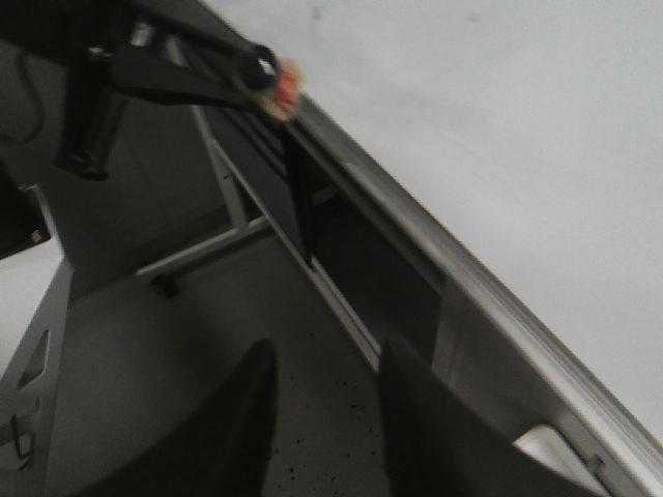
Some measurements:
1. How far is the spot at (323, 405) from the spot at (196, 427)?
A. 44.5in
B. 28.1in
A
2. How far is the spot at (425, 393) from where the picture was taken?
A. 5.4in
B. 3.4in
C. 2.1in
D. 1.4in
B
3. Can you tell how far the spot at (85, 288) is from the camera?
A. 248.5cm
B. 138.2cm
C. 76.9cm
B
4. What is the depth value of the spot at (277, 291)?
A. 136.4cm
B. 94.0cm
A
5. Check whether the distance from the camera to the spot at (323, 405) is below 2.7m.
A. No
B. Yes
B
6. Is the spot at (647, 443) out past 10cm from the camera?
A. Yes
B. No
A
